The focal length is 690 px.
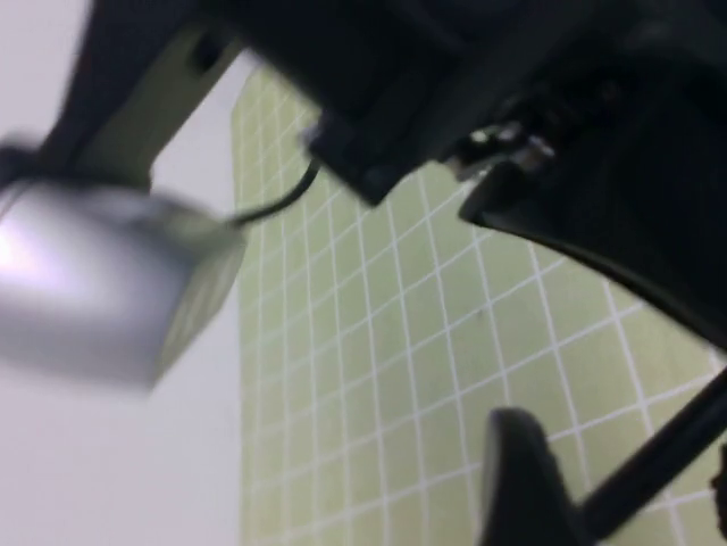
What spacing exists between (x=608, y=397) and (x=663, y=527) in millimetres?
78

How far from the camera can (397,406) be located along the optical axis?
0.506 metres

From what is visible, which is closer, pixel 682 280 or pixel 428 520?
pixel 682 280

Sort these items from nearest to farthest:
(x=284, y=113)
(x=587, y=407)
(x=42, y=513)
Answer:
(x=587, y=407) < (x=42, y=513) < (x=284, y=113)

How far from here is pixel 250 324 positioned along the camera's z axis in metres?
0.721

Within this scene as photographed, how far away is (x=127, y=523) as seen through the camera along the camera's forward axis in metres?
0.549

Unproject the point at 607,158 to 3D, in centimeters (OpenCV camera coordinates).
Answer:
(4.9, -2.6, 13.7)

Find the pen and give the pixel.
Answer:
(659, 454)

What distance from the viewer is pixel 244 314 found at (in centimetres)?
73.6

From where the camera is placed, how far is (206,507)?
598 millimetres

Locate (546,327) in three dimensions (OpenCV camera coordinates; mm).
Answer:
(112, 23, 413)

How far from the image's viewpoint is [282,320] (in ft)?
2.204

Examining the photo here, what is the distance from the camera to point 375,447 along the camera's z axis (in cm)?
51.2

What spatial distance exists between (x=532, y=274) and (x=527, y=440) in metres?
0.348

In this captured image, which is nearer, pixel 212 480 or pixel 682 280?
pixel 682 280

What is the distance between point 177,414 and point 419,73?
549 millimetres

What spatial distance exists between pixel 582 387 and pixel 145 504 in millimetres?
370

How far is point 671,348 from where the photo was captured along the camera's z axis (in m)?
0.341
